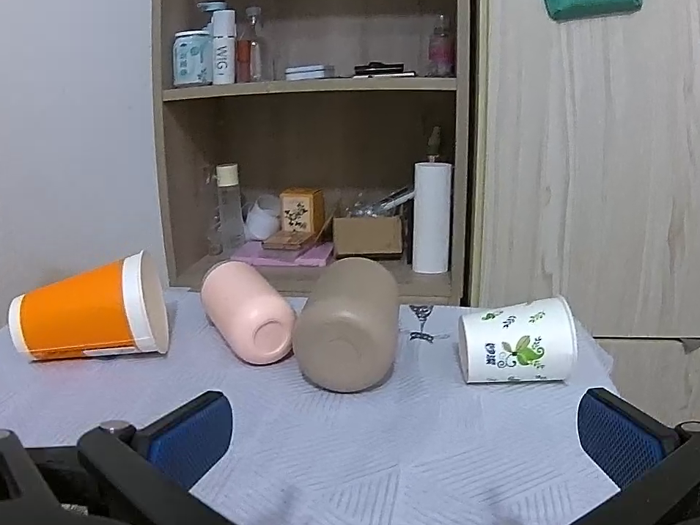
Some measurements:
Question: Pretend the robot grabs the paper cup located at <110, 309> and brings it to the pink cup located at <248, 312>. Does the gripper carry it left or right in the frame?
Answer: right

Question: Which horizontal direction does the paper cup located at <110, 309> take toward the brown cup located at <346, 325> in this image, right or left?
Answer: right

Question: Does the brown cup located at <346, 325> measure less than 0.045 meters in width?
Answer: no

